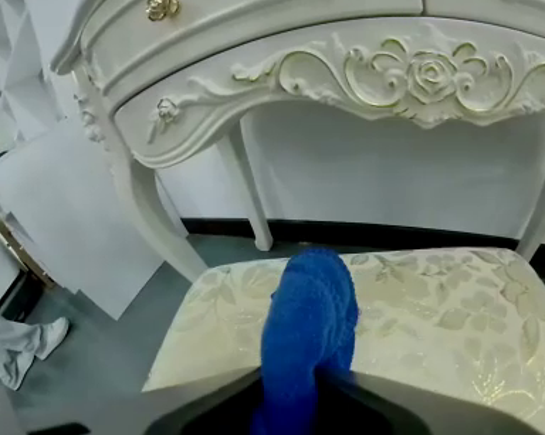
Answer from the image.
| depth of the surface at x=310, y=150 | 651 mm |
| distant one of the surface at x=307, y=200, the cloth located at x=307, y=311 | The surface at x=307, y=200 |
| the surface at x=303, y=135 distance from lens | 633 mm |
